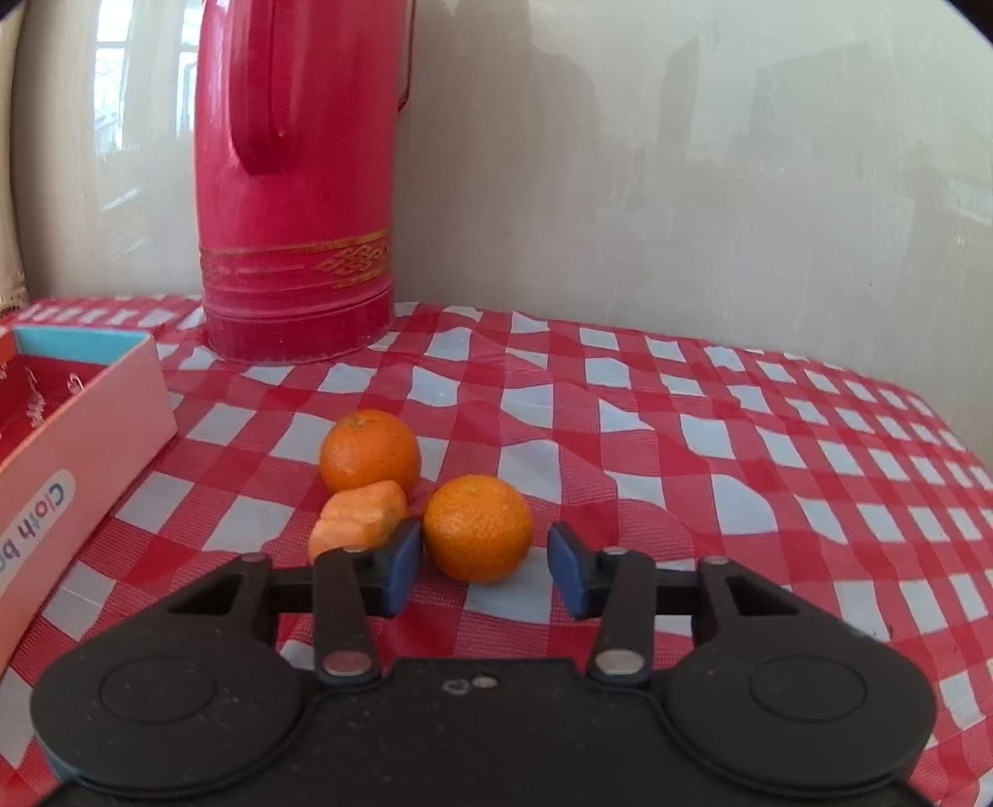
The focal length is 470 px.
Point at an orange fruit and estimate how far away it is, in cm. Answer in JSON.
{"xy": [477, 522], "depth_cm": 14.3}
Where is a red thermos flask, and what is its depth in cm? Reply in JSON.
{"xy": [298, 82], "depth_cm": 18.8}
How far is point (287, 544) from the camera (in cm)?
16.4
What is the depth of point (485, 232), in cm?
37.3
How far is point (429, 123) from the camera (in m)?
0.325
